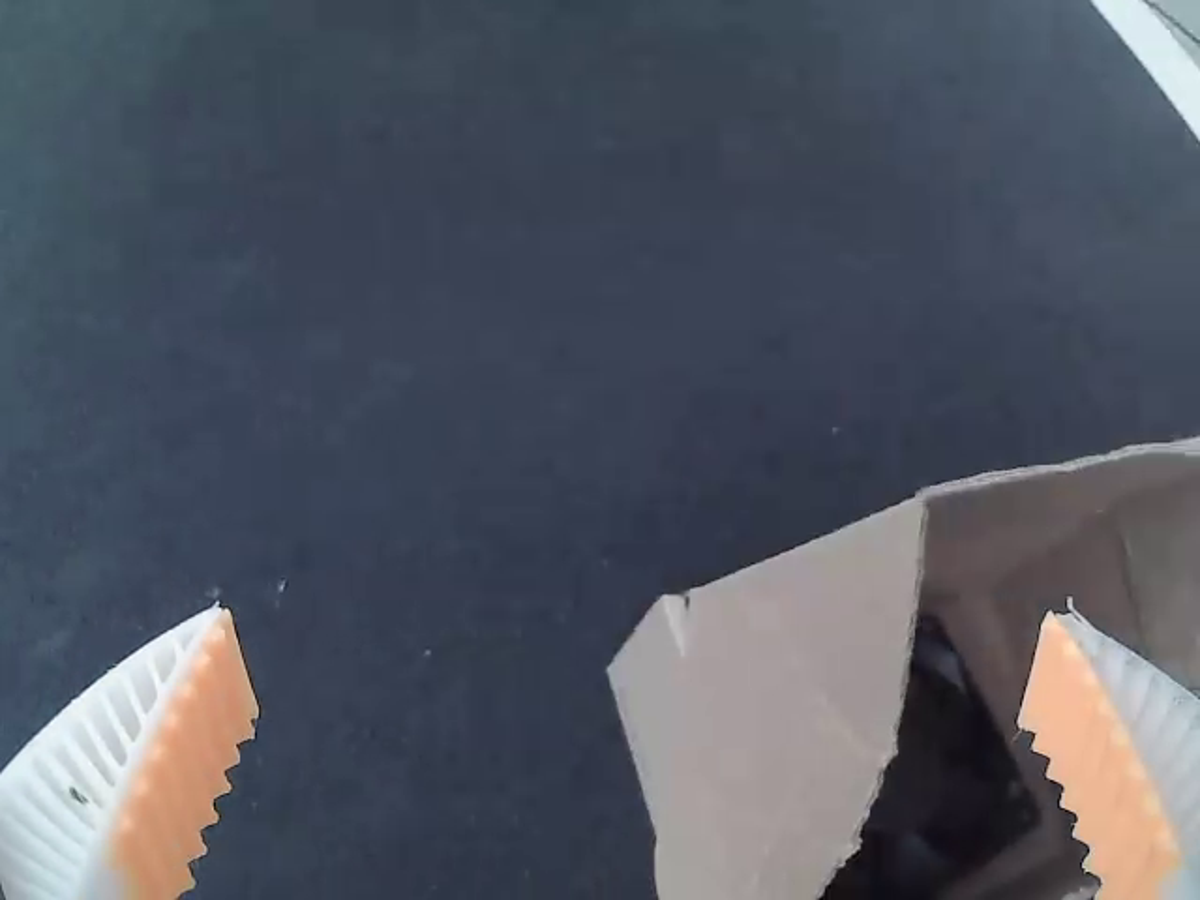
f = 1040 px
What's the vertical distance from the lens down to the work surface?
0.348 m
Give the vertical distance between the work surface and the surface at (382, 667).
0.000 m
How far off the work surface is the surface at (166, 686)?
0.233 m
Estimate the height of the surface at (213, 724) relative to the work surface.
0.225 m
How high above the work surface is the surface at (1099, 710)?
0.259 m
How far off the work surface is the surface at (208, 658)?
0.228 m
